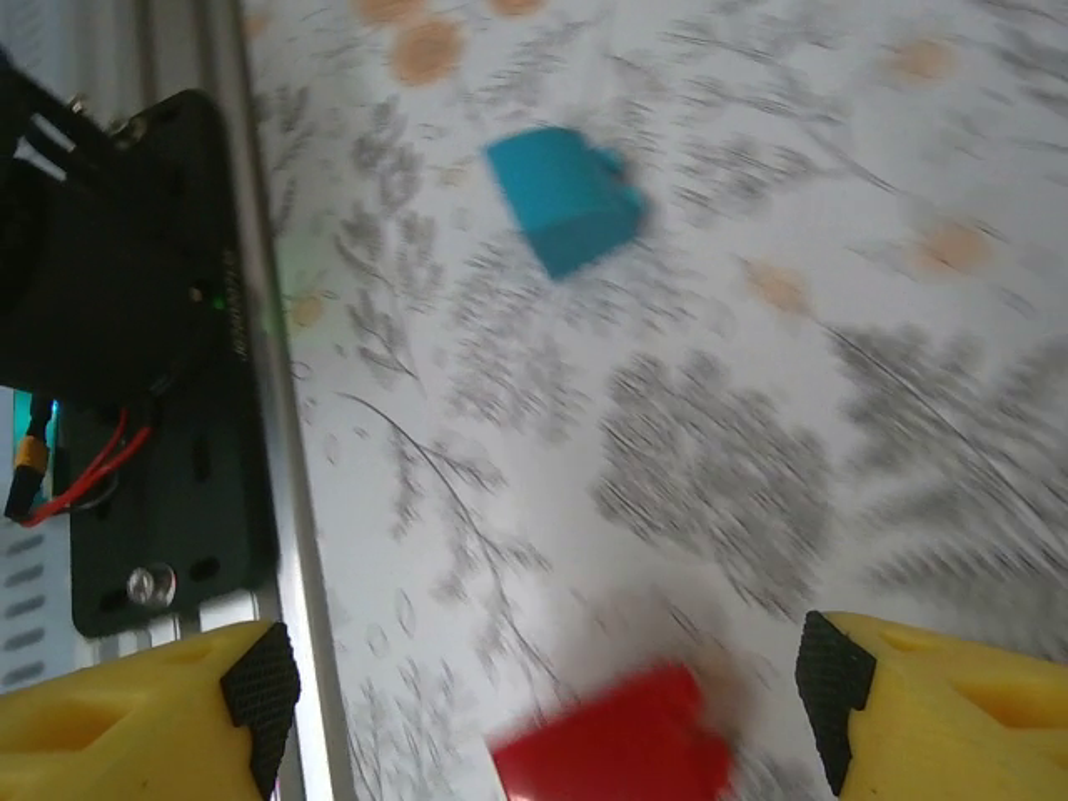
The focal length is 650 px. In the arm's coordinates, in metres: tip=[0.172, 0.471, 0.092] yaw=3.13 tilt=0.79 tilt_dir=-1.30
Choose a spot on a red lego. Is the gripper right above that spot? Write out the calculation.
Red lego: pixel (618, 755)
Where the gripper would land: (627, 631)
Gap right in the image ≈ 0.001 m
Gap up in the image ≈ -0.023 m
Image right, in the arm's axes = (cos(yaw), sin(yaw)) = (cos(3.13), sin(3.13)) = (-1.000, 0.012)
Image up, in the arm's axes = (-sin(yaw), cos(yaw)) = (-0.012, -1.000)
Move = gap right × image right + gap up × image up = 0.001 × (-1.000, 0.012) + (-0.023) × (-0.012, -1.000) = (-0.001, 0.023) m
Target = tip + move = (0.172, 0.471) + (-0.001, 0.023) = (0.171, 0.494) m
Distance to move = √((-0.001)² + 0.023²) = 0.023 m
Lined up (within 0.02 m)? 0.023 ≥ 0.02, so no
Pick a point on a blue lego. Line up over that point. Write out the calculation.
Blue lego: pixel (568, 201)
Where the gripper would land: (627, 631)
Gap right in the image ≈ -0.005 m
Gap up in the image ≈ 0.107 m
Image right, in the arm's axes = (cos(yaw), sin(yaw)) = (cos(3.13), sin(3.13)) = (-1.000, 0.012)
Image up, in the arm's axes = (-sin(yaw), cos(yaw)) = (-0.012, -1.000)
Move = gap right × image right + gap up × image up = -0.005 × (-1.000, 0.012) + 0.107 × (-0.012, -1.000) = (0.004, -0.107) m
Target = tip + move = (0.172, 0.471) + (0.004, -0.107) = (0.176, 0.364) m
Distance to move = √(0.004² + (-0.107)²) = 0.107 m
Lined up to begin with (within 0.02 m)? 0.107 ≥ 0.02, so no
